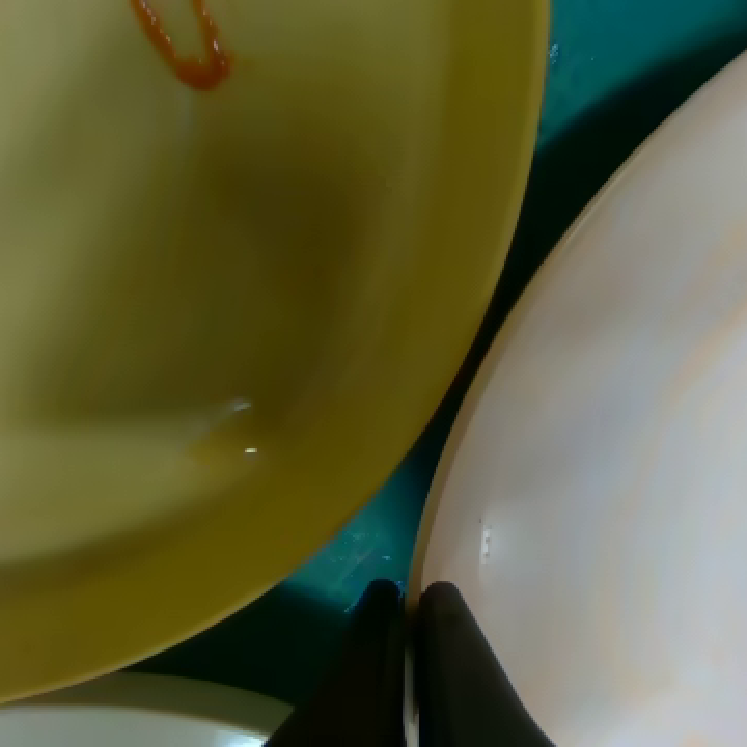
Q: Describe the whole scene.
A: A yellow-green dish with a reddish-orange streak of something on it fills the upper left, and a large whitish dish is on the right. Part of another pale dish shows at the bottom left, and the surface underneath is teal. Two dark gripper fingers reach in from the bottom edge, around the rim of the dish on the right.
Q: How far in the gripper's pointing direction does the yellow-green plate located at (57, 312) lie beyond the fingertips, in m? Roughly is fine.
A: 0.02 meters
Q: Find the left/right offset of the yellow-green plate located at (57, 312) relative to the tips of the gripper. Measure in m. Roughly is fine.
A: 0.05 meters left
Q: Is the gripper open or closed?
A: It is nearly closed, with its fingers on either side of a pale dish's rim.
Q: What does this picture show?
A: It shows a close-up of a yellow-green dish and two pale dishes on a teal surface, with dark gripper fingers at the rim of one pale dish.
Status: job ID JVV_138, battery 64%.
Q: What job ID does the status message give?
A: The job ID is JVV_138.
